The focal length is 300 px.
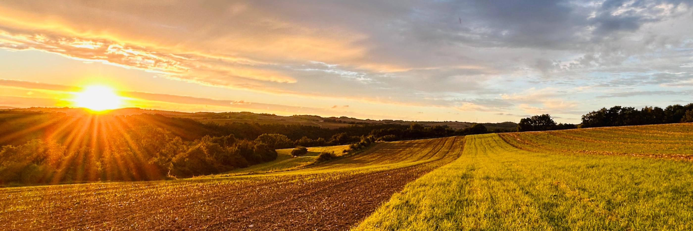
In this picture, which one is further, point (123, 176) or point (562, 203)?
point (123, 176)

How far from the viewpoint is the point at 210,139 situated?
7175cm

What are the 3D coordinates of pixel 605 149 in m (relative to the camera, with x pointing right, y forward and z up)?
(36.67, 43.06, -4.81)

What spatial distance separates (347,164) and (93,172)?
33.4 metres

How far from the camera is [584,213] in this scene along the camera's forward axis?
952cm

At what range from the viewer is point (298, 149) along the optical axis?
75938 millimetres

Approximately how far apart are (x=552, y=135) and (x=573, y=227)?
78238mm

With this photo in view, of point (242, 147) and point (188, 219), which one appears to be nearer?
point (188, 219)

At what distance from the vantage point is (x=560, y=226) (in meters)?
8.40

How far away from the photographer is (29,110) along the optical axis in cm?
7481

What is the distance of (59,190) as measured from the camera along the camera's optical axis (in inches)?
801

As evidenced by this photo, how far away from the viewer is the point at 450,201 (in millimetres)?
12055

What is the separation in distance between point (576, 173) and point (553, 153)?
28.6 metres

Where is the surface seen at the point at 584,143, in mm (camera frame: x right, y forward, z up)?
(42822, 54562, -4978)

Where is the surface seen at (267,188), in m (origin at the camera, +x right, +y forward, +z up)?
(-4.97, 19.20, -4.58)

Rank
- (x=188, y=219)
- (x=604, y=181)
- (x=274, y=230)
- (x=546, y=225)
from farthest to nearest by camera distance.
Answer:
1. (x=604, y=181)
2. (x=188, y=219)
3. (x=274, y=230)
4. (x=546, y=225)

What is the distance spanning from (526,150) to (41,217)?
2360 inches

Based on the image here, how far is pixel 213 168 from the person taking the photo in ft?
169

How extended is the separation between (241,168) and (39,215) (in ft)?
157

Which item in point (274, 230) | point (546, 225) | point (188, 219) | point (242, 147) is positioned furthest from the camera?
point (242, 147)

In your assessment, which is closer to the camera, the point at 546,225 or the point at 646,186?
the point at 546,225

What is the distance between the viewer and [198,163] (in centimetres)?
4891

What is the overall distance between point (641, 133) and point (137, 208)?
7707cm
